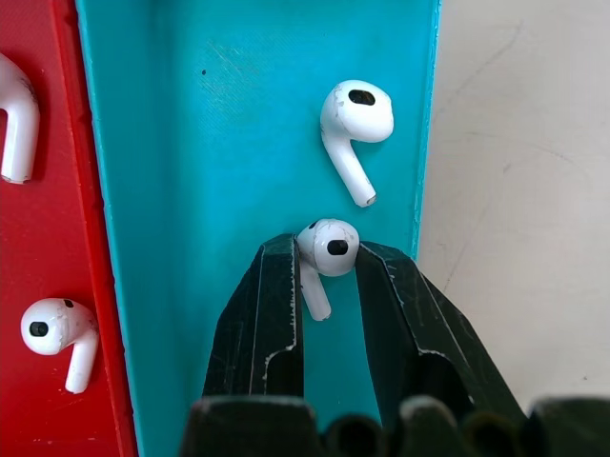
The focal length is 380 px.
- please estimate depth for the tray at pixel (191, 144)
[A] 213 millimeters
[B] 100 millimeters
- [B] 100 millimeters
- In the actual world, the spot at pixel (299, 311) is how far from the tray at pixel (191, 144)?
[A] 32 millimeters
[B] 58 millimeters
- [B] 58 millimeters
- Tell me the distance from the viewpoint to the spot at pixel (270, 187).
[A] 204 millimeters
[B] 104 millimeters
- [B] 104 millimeters
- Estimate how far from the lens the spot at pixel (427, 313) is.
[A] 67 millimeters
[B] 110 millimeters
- [A] 67 millimeters
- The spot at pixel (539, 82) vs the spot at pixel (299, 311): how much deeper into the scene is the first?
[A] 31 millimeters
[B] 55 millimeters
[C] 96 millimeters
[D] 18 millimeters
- [A] 31 millimeters
